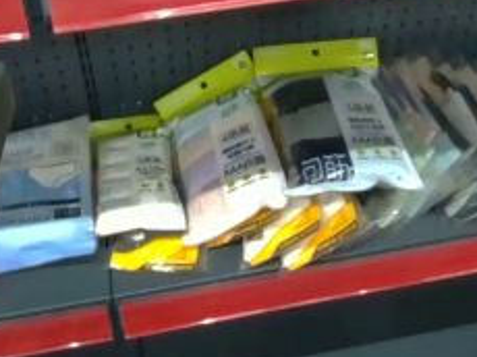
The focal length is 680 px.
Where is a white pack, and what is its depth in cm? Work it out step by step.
Position in the image: (137, 187)
Opposite edges: (97, 185), (172, 181)
Apparent size = sqrt((172 - 97)**2 + (185 - 181)**2) = 75 px
Actual size ~ 8.7 cm
Depth = focal length * actual size / apparent size = 680 * 8.7 / 75 = 78.9 cm
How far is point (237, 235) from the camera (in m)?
0.766
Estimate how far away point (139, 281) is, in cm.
75.6
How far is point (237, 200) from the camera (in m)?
0.742
